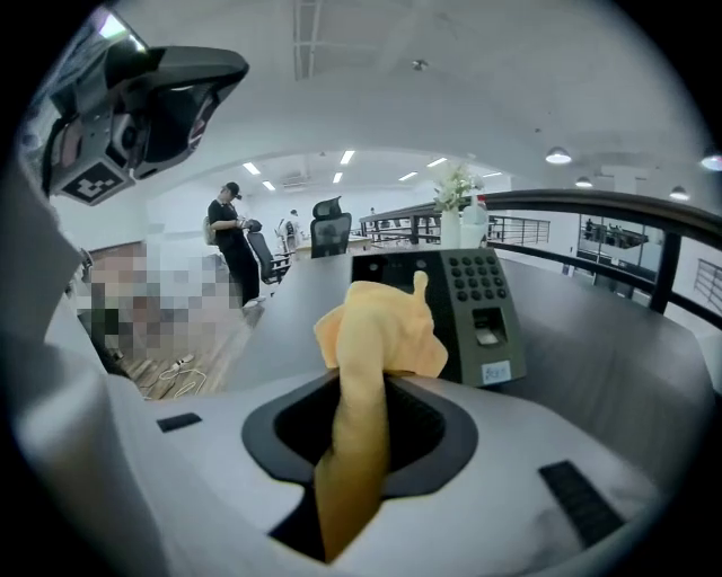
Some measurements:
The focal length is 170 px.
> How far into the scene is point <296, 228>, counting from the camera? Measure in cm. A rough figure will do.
498 centimeters
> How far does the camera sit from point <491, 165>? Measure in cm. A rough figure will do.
280 centimeters
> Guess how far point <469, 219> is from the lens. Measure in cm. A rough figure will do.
45 centimeters
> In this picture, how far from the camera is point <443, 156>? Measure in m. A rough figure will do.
2.57 meters
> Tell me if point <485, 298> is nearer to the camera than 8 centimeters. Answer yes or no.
No
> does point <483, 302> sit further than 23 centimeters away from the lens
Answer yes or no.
No
